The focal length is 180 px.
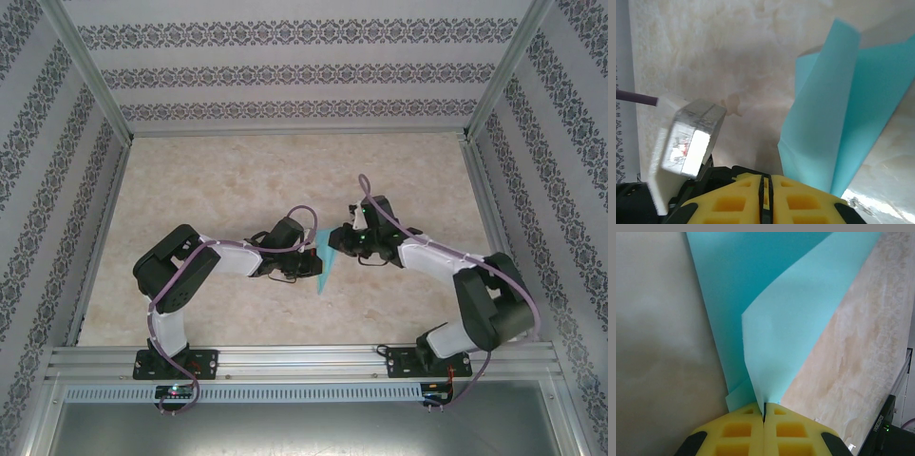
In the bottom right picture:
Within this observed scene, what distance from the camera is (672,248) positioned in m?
0.06

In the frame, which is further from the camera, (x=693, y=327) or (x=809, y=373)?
(x=809, y=373)

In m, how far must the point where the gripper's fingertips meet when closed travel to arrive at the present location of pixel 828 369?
0.08

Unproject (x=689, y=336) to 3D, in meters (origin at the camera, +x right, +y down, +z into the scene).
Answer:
(-0.026, -0.003, 0.065)

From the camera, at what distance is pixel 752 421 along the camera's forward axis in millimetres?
71

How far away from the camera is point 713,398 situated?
0.08 m

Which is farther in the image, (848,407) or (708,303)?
(848,407)

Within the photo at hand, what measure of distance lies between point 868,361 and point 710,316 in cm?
22.5

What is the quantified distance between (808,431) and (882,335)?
251 millimetres

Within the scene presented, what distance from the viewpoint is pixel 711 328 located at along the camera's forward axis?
7.0cm

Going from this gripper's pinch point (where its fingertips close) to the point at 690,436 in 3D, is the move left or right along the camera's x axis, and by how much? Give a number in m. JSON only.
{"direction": "left", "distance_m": 0.025}

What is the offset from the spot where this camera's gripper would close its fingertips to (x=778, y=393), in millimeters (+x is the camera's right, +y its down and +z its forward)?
(8, -9, 5)

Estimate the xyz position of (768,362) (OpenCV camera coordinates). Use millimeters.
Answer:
(3, 7, 79)

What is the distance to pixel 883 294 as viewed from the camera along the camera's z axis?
8.93 inches

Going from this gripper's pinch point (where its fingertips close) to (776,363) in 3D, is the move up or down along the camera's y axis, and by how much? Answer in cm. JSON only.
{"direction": "up", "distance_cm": 2.6}

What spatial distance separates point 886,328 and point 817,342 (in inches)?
7.90

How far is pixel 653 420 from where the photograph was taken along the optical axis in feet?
0.20

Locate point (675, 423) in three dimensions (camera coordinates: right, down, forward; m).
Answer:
(-0.032, 0.028, 0.066)

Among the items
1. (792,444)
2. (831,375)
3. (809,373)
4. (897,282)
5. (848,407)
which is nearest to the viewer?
(792,444)

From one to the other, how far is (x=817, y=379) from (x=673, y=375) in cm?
10.6

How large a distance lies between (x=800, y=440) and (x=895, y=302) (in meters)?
0.31

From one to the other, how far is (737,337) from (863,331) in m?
0.17

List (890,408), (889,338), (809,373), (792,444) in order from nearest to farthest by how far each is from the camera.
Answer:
(792,444), (809,373), (889,338), (890,408)

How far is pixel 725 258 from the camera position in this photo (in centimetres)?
6.6

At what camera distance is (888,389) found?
35.5 cm

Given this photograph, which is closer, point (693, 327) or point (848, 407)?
point (693, 327)

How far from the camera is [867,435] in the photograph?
0.957ft
